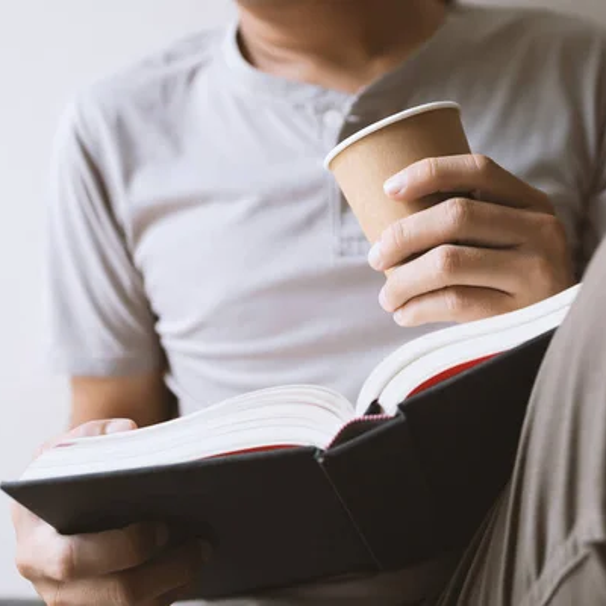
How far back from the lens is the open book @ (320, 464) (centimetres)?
53.7
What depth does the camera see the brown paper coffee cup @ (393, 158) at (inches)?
23.7
